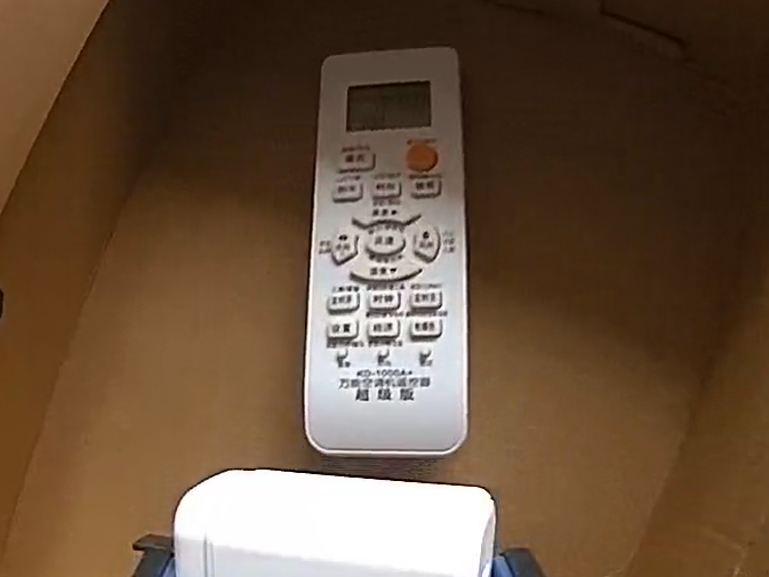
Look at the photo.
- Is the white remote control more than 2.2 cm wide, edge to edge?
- Yes.
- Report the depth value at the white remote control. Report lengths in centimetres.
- Around 20.5 cm.
